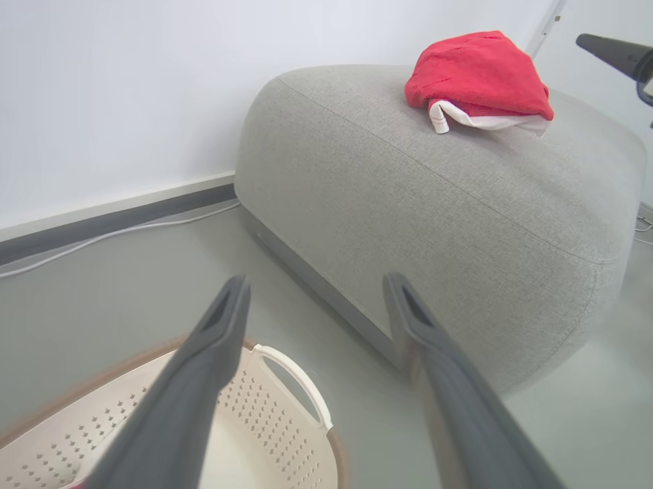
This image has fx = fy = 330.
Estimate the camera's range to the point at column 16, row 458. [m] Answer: 0.25
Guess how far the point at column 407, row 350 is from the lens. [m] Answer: 0.08
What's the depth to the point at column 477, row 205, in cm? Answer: 35
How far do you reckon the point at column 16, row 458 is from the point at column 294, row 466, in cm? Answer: 25
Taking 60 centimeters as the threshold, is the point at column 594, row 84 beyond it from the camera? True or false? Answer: true
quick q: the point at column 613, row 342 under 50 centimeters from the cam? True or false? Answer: false
